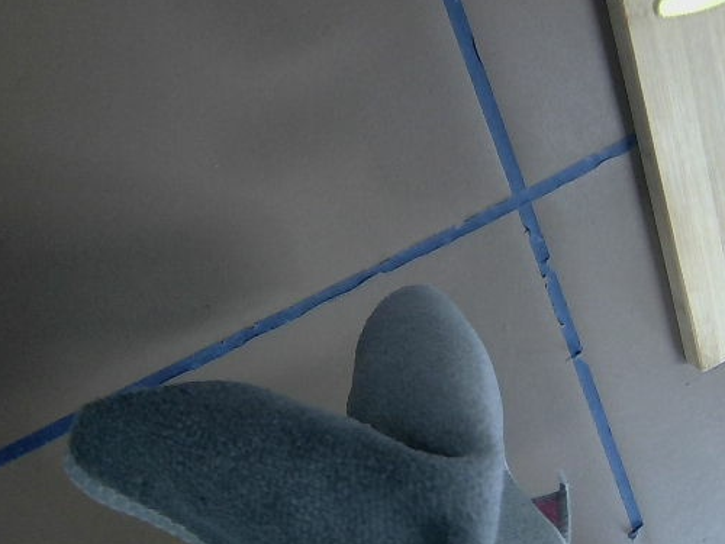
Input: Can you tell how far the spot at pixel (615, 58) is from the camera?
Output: 408mm
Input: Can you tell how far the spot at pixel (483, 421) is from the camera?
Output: 197mm
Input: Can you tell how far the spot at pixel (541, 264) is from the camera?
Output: 443mm
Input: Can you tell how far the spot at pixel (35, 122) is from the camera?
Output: 354mm
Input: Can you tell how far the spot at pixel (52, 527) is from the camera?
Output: 424mm
